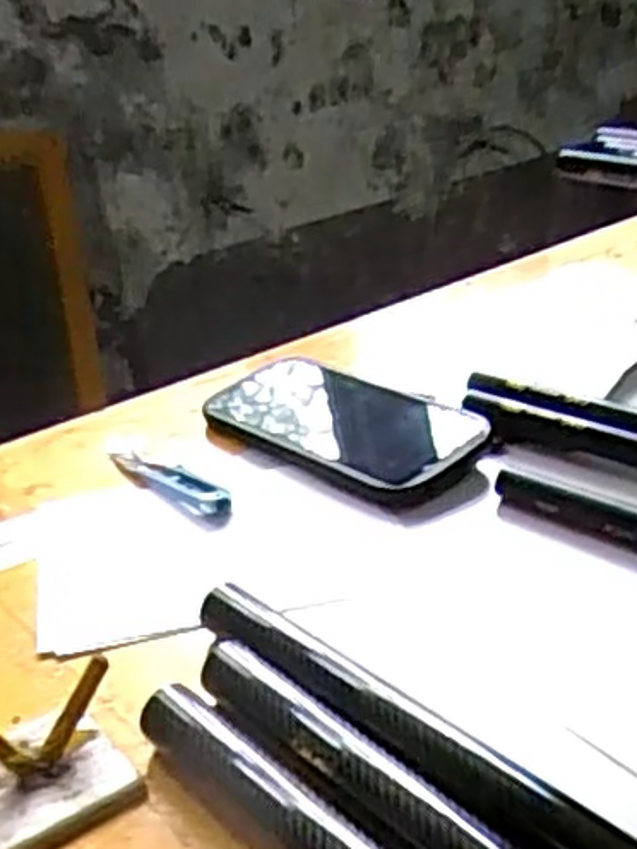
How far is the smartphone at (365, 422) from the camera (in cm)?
58.1
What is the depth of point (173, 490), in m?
0.545
